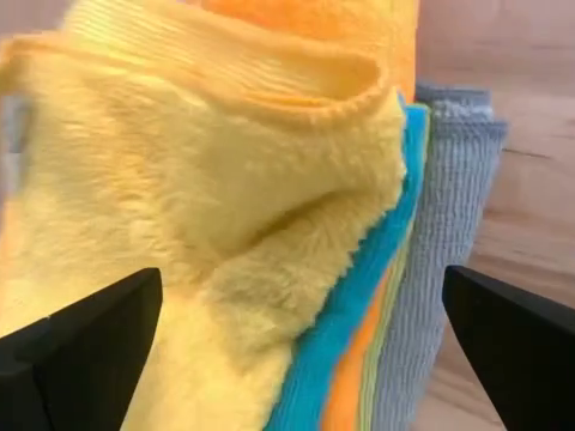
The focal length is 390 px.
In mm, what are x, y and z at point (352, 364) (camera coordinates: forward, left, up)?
(147, -24, -56)

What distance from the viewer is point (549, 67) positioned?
13.3 centimetres

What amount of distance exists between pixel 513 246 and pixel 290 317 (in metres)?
0.082

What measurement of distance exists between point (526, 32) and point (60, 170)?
0.540 ft

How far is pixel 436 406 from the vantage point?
151 millimetres

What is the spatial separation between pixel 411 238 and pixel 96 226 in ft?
0.365

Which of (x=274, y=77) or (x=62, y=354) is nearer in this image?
(x=62, y=354)

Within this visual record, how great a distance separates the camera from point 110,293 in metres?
0.085

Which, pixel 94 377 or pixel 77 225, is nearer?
pixel 94 377

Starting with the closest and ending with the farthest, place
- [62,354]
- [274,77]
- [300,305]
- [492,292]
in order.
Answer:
[62,354] < [492,292] < [274,77] < [300,305]

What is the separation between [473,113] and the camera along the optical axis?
0.139 m

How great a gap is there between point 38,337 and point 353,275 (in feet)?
0.317

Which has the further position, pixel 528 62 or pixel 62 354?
pixel 528 62

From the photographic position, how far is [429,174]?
142mm

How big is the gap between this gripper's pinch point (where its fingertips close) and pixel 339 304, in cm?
3.4

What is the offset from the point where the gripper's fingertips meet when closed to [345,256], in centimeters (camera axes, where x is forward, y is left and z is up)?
(2.3, -1.4, 0.5)

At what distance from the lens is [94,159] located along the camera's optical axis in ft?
0.414

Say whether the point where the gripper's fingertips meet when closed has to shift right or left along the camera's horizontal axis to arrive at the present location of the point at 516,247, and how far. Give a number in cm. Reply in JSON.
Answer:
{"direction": "right", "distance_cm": 7.5}

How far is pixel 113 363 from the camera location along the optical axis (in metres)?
0.079

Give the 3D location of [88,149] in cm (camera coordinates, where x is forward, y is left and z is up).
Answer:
(12.6, 6.6, 2.2)

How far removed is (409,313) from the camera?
148 millimetres

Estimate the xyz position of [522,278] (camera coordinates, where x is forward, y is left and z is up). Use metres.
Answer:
(0.139, -0.082, -0.022)

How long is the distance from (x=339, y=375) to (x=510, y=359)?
2.96 inches

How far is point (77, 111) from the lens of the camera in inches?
4.90

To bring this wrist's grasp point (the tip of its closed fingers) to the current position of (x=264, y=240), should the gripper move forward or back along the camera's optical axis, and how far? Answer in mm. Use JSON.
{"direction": "forward", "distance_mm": 23}

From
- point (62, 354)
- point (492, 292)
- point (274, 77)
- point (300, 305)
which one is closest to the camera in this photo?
point (62, 354)

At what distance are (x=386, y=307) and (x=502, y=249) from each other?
0.045 m
